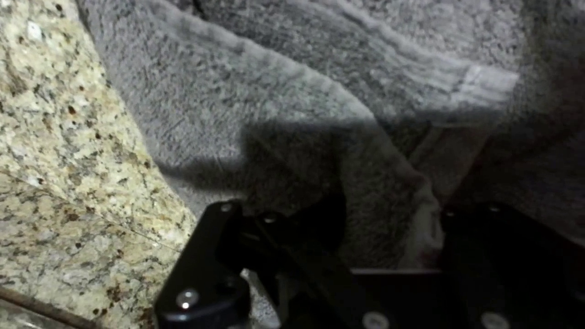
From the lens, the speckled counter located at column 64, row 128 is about 224 mm away.
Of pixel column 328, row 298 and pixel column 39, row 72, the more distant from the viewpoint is pixel column 39, row 72.
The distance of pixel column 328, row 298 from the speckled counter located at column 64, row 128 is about 224 mm.
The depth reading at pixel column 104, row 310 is 211 mm.
